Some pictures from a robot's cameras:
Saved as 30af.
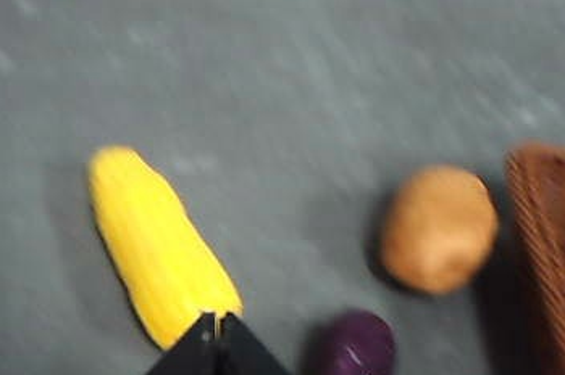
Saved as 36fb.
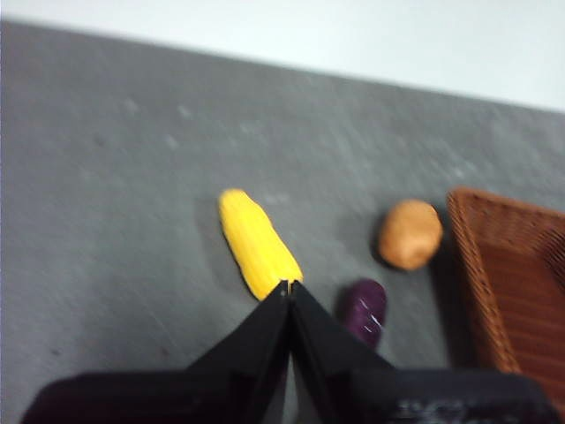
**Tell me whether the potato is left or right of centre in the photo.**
right

